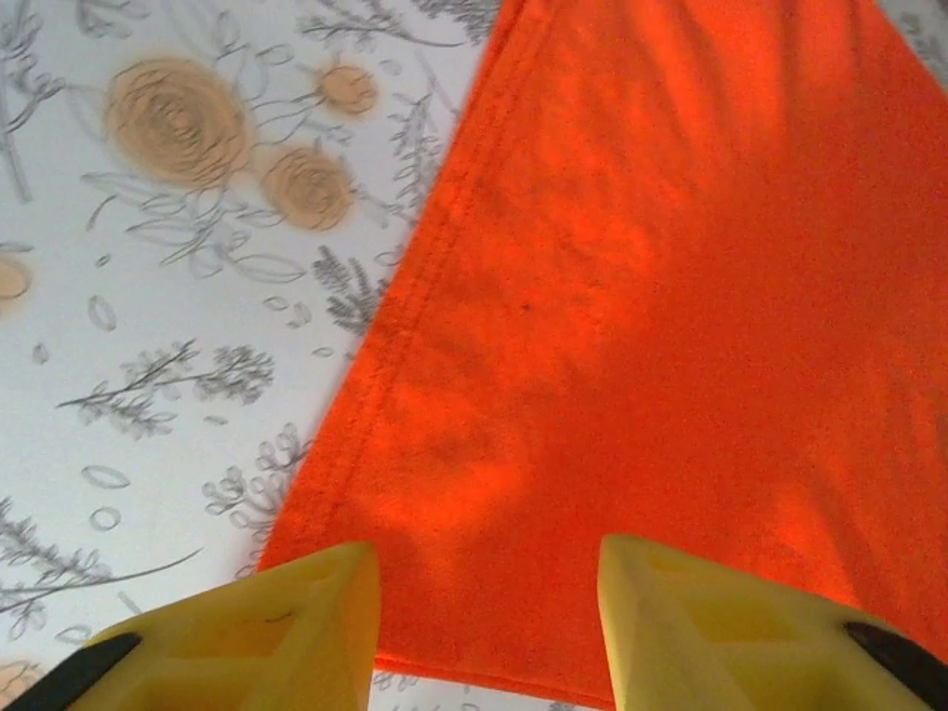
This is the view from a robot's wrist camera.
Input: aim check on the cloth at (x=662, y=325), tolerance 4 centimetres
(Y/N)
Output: N
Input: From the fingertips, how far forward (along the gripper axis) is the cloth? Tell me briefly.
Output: Roughly 18.2 centimetres.
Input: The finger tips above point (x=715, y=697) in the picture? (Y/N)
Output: Y.
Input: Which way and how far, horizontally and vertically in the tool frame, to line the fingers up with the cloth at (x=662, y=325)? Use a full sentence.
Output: It's 8.4 centimetres to the right and 3.4 centimetres down in the gripper's frame.
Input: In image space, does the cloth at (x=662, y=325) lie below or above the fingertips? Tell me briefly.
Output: In the image, the cloth at (x=662, y=325) is above the fingertips.
